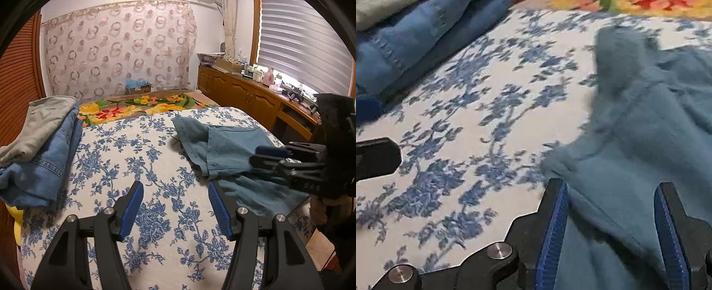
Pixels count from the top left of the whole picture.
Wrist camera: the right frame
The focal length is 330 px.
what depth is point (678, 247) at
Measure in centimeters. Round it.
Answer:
About 8 cm.
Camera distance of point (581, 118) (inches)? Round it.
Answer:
About 11 in.
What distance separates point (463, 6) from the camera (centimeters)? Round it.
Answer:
About 40 cm.
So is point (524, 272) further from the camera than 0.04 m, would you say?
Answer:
Yep.
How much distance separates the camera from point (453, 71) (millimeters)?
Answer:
About 397 mm.
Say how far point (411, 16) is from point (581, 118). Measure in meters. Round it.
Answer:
About 0.24 m.
